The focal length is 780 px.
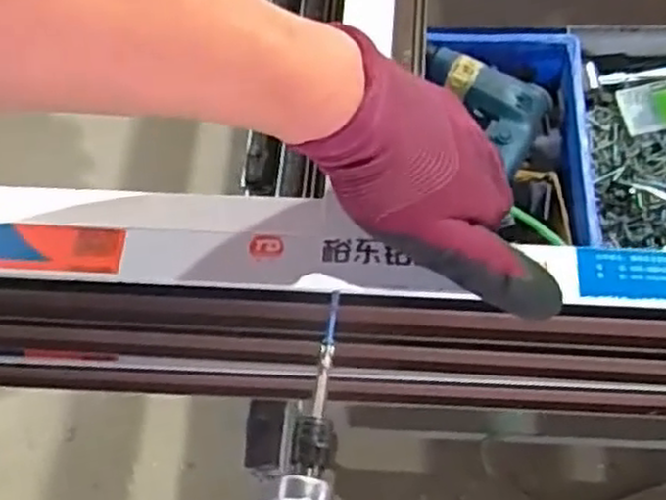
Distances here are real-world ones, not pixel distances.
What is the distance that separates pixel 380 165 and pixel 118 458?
3.901 feet

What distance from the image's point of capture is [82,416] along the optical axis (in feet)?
4.67

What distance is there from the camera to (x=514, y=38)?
102.3 cm

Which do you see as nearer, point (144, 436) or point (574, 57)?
point (574, 57)

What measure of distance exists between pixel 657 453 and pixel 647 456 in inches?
0.70

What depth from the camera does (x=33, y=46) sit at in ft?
0.94

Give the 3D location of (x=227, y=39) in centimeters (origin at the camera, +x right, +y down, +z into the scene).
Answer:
(-4.1, -8.3, 30.5)

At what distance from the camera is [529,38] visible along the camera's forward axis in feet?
3.35

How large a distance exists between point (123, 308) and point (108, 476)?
41.09 inches

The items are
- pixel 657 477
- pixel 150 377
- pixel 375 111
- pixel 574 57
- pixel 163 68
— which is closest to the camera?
pixel 163 68

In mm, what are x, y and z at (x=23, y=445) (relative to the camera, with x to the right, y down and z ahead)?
(-554, 351, 1413)

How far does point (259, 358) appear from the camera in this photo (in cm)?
50.4

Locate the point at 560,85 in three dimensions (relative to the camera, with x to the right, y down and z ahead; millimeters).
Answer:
(299, -216, 1011)

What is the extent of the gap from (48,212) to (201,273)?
0.09 meters

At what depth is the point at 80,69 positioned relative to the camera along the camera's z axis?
0.30m

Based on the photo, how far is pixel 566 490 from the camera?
4.324 feet

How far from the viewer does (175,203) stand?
40.7 cm

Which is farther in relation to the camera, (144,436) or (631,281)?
(144,436)

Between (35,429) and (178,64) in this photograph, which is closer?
(178,64)

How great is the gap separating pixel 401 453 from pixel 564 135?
0.66 metres

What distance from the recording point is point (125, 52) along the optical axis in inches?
11.71

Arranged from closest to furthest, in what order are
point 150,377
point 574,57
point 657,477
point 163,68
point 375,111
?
1. point 163,68
2. point 375,111
3. point 150,377
4. point 574,57
5. point 657,477

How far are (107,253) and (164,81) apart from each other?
122 mm
